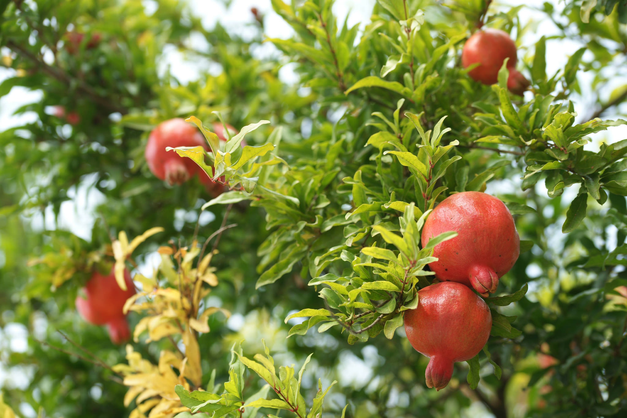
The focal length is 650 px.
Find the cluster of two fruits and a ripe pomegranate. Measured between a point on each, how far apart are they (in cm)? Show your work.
Cluster of two fruits: at (459, 273), depth ~ 60.3 cm
Ripe pomegranate: at (447, 328), depth ~ 58.1 cm
Offset across the image ~ 5.0 cm
Depth offset = 60.3 - 58.1 = 2.2 cm
Distance = sqrt(offset across the image**2 + depth offset**2) = sqrt(5.0**2 + 2.2**2) = 5.5 cm
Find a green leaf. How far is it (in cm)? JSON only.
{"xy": [380, 84], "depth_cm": 72.9}
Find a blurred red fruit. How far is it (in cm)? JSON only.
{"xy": [171, 158], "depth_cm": 88.5}
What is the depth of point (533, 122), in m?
0.686
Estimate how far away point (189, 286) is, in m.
0.798
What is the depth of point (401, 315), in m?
0.604
